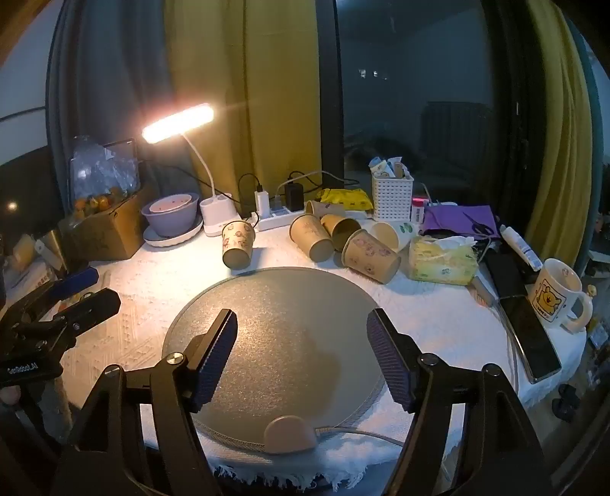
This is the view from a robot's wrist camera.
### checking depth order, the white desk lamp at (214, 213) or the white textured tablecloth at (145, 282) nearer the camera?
white textured tablecloth

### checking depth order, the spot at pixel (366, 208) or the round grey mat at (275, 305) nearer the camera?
round grey mat at (275, 305)

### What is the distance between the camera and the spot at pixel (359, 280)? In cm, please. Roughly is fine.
39

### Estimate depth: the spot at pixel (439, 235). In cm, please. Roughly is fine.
46

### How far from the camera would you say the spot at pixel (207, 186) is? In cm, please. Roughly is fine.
59

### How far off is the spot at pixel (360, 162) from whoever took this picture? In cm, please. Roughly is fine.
67

